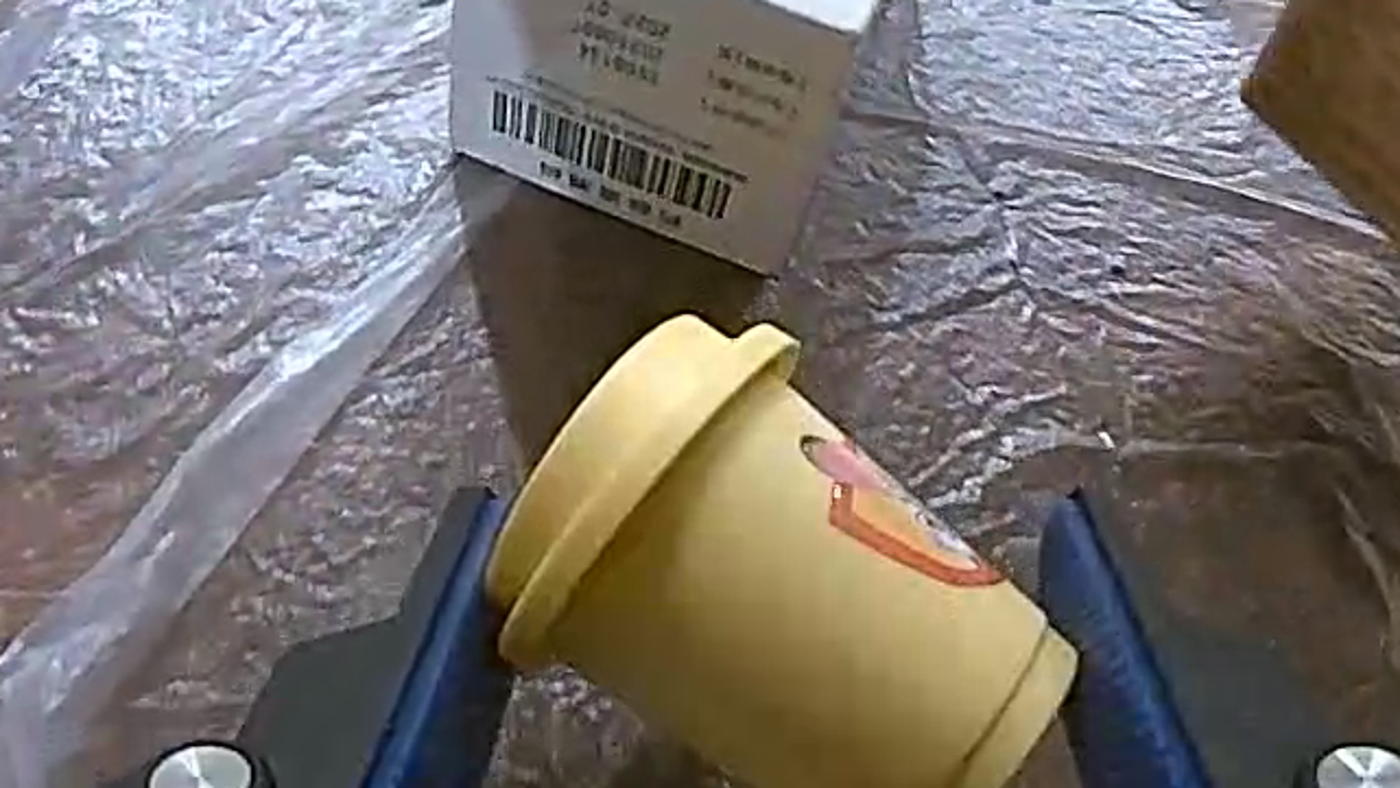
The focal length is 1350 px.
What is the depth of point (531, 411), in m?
0.146
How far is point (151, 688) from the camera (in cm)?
11.9
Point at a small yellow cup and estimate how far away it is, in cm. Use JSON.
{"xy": [706, 544], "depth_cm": 9.7}
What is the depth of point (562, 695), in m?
0.128
